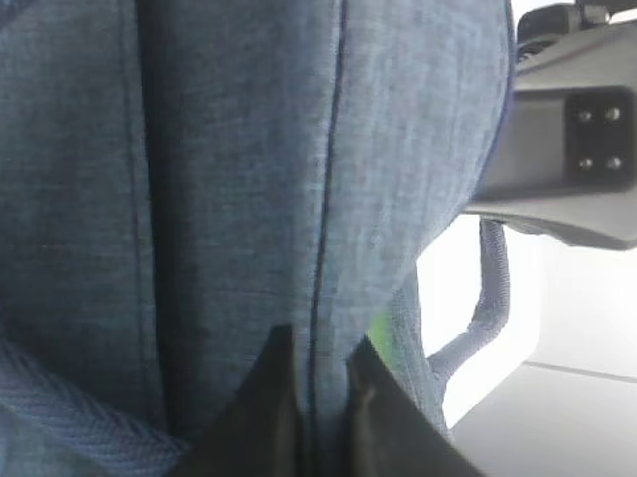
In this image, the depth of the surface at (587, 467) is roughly 106.8 centimeters.
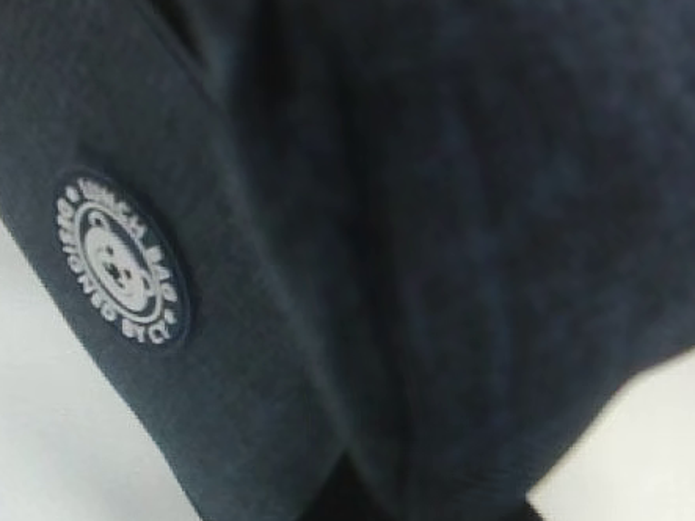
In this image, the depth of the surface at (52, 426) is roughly 24.2 centimeters.
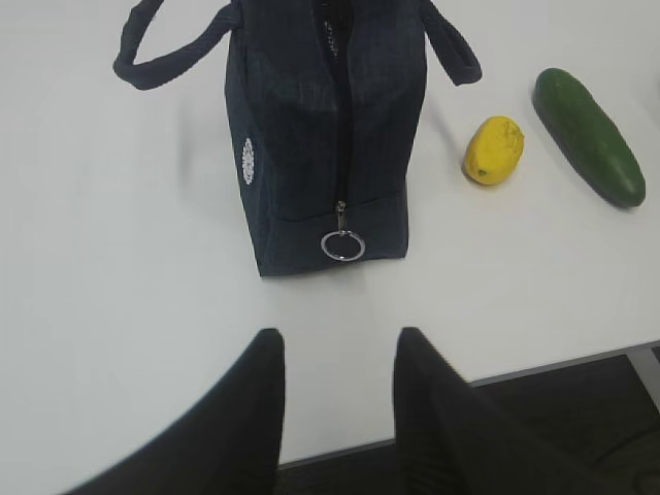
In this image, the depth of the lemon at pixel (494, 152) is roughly 48.3 centimeters.
